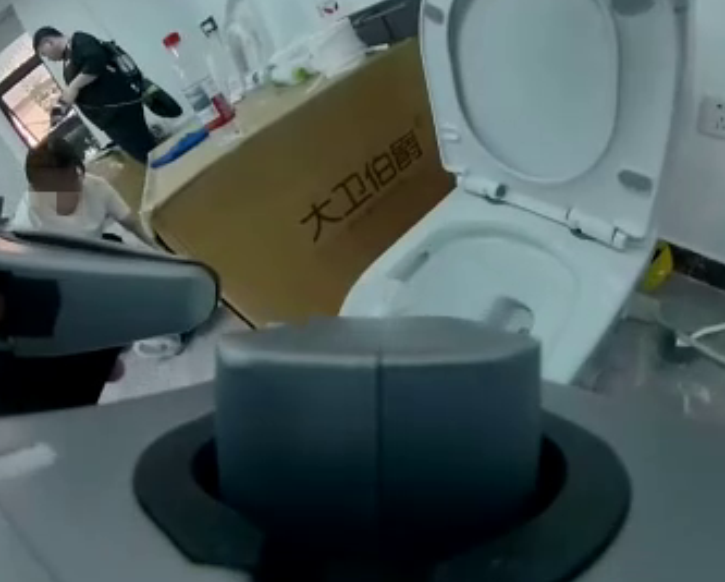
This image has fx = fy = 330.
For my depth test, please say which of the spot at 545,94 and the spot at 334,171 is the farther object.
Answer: The spot at 334,171.
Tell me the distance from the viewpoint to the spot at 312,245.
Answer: 69.5 centimeters.
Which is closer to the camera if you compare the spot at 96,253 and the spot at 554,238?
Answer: The spot at 96,253.
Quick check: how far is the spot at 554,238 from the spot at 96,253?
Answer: 51.6 centimeters.
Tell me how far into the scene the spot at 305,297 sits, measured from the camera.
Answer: 75.4 centimeters.
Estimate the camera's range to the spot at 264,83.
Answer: 81.7 centimeters.
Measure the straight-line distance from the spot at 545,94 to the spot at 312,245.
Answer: 52.3 centimeters.
